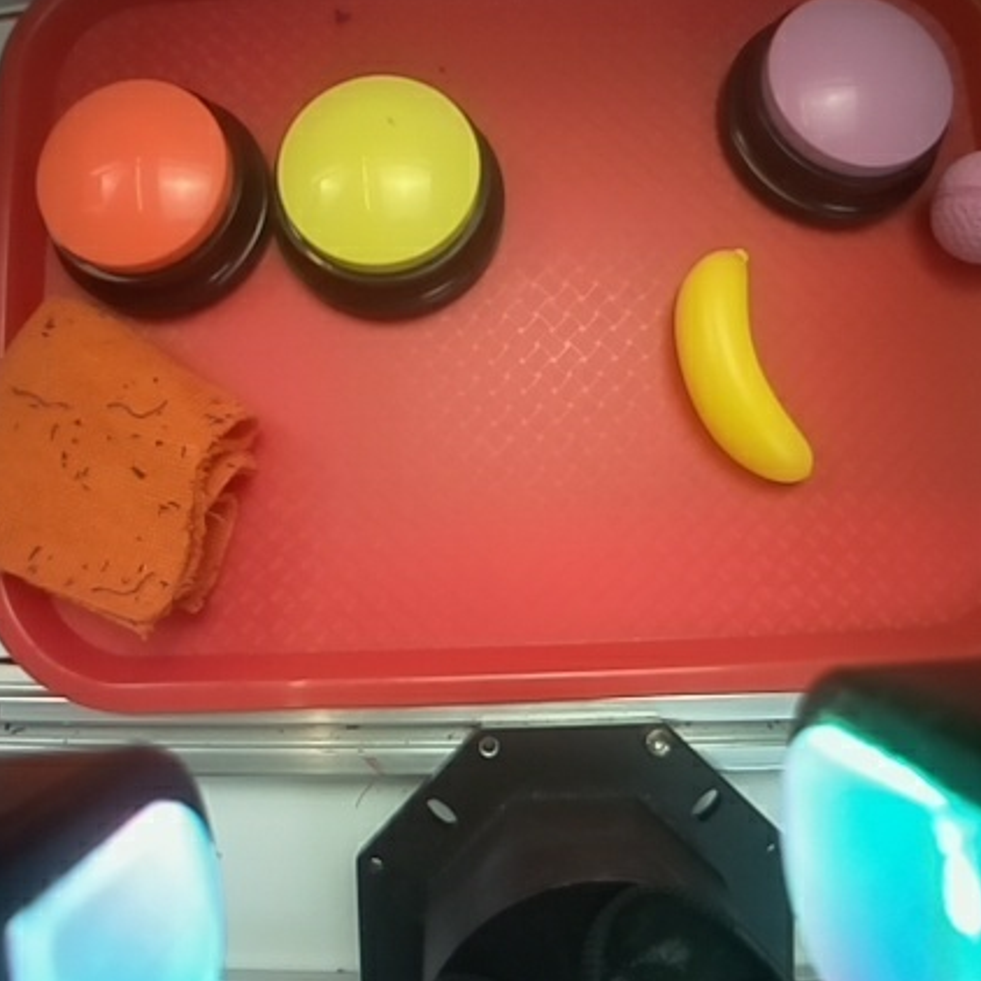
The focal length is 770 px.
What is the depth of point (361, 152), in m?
0.257
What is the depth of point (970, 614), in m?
0.290
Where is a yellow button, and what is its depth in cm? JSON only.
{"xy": [384, 177], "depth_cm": 25.8}
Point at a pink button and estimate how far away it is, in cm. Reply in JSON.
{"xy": [858, 87], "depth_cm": 26.2}
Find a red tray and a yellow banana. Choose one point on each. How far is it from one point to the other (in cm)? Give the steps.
Red tray: pixel (500, 579), depth ≈ 28.9 cm
Yellow banana: pixel (735, 368), depth ≈ 26.8 cm
Offset in the image plane ≈ 11.2 cm
Depth offset = 28.9 − 26.8 = 2.1 cm
Distance = √(offset in the image plane² + depth offset²) = √(11.2² + 2.1²) = 11.4 cm
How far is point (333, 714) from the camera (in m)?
0.288
